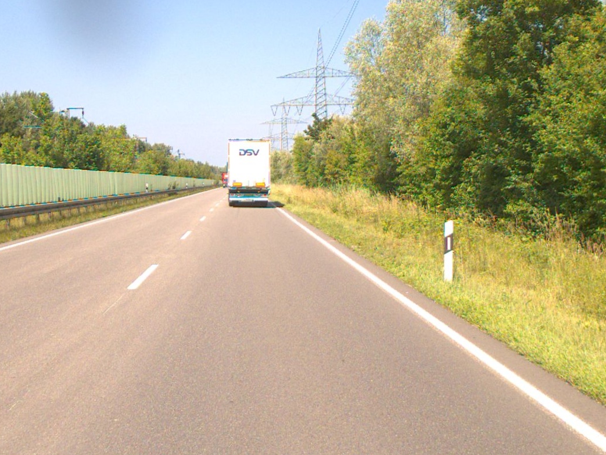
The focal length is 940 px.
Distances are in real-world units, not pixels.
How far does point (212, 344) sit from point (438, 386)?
8.64 ft

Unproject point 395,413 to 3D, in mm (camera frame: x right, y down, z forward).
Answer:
(622, 1194, 6437)

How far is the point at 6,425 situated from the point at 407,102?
39128 mm

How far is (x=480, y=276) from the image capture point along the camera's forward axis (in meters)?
16.2

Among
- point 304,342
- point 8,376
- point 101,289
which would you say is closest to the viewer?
point 8,376

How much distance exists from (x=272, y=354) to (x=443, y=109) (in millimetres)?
27258

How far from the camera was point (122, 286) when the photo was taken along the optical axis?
546 inches

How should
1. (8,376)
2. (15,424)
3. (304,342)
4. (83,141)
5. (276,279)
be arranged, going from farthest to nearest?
(83,141) > (276,279) > (304,342) > (8,376) > (15,424)

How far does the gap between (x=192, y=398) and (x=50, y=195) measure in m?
28.3

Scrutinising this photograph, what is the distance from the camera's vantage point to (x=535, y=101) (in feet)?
81.2

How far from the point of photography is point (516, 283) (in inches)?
606

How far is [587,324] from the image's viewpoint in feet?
35.5

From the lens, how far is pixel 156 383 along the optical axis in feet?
23.9

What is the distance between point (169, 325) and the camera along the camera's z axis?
1023 centimetres

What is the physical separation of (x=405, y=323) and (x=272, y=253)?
10.00 m

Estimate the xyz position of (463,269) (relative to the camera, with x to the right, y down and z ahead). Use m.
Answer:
(2.89, 0.71, 17.11)

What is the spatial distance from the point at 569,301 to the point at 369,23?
32760 millimetres

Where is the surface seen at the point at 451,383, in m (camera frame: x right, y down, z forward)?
(1.16, 1.16, 7.49)

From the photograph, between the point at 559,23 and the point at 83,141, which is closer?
the point at 559,23

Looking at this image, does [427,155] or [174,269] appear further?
[427,155]

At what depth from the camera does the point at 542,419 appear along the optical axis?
653 cm

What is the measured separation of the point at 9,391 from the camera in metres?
6.95
